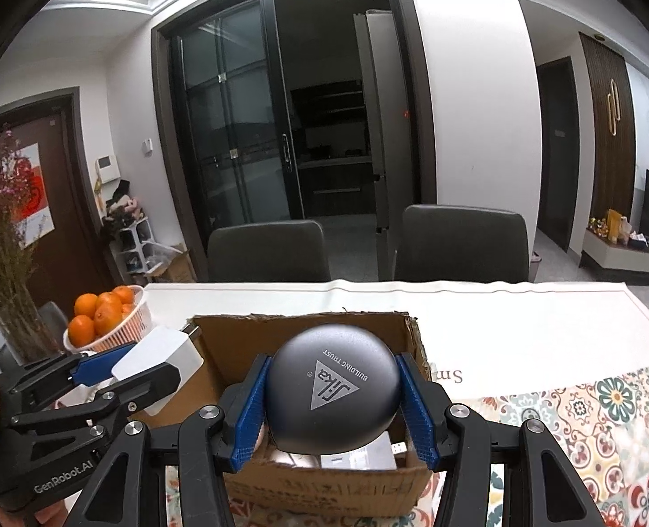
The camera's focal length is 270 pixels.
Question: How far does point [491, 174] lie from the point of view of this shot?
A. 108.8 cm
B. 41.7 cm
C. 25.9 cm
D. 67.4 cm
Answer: A. 108.8 cm

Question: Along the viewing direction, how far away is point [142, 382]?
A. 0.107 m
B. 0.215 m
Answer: A. 0.107 m

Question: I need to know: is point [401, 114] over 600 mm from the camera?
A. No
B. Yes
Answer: B. Yes

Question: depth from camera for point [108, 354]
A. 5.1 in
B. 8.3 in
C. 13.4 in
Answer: A. 5.1 in

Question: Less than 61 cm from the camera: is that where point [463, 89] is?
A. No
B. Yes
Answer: A. No

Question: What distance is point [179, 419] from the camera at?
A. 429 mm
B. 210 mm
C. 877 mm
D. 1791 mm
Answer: B. 210 mm

